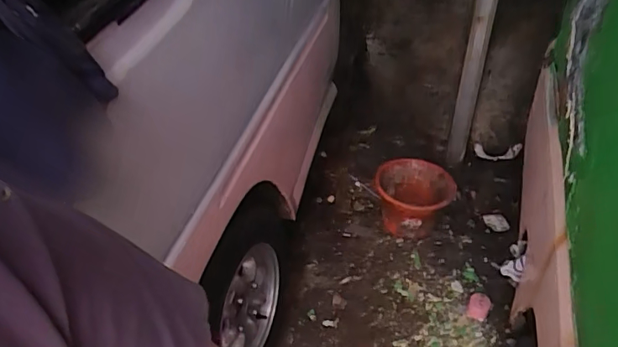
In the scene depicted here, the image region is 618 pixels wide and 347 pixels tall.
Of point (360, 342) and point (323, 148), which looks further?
point (323, 148)

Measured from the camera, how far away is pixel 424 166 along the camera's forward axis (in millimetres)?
1792

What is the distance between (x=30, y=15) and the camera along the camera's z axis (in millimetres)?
532

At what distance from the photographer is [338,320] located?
4.958 feet

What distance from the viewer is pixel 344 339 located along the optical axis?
146.5 centimetres

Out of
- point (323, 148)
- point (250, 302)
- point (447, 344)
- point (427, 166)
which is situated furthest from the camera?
point (323, 148)

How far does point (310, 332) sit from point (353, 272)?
25.6cm

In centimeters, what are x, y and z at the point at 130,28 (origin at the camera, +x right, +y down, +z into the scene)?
(-28.7, -23.4, 79.8)

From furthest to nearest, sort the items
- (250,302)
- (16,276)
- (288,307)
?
(288,307), (250,302), (16,276)

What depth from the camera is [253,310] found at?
1.295m

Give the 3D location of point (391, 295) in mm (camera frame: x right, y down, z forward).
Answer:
(262, 387, 1574)

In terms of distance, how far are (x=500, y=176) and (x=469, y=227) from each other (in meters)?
0.209

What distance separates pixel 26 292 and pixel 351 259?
1.505 m

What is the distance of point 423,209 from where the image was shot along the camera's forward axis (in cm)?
160.2

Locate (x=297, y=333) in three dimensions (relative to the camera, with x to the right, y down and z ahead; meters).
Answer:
(-0.034, 0.482, 1.497)

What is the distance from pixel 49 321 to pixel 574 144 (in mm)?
770

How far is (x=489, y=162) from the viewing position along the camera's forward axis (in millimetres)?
1955

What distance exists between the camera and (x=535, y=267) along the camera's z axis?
99.3 cm

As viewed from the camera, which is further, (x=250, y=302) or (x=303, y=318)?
(x=303, y=318)

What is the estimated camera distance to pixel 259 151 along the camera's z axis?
1.158 metres

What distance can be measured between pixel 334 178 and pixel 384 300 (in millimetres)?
537

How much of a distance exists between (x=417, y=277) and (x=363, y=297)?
0.190 meters

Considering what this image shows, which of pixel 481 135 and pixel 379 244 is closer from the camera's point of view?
pixel 379 244
